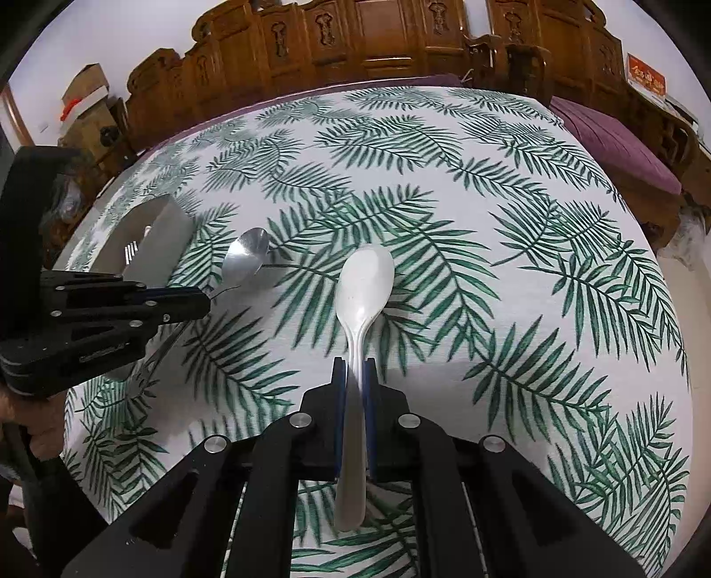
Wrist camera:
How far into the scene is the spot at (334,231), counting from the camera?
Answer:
230 millimetres
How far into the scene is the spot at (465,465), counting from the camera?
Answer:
64 millimetres
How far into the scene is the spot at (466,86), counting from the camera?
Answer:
693 millimetres
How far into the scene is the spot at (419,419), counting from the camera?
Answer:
81 millimetres
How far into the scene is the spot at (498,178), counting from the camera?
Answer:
237 millimetres
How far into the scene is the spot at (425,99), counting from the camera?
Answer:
390 millimetres
